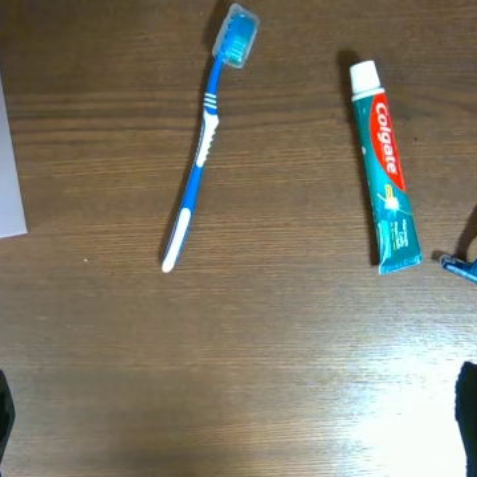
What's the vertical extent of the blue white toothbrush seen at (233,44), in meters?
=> 0.016 m
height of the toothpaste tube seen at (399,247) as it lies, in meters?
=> 0.022 m
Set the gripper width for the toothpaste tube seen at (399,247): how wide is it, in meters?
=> 0.023 m
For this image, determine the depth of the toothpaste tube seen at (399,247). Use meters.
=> 0.304 m
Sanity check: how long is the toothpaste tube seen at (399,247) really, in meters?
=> 0.145 m
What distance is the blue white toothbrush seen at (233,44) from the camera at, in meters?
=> 0.295 m
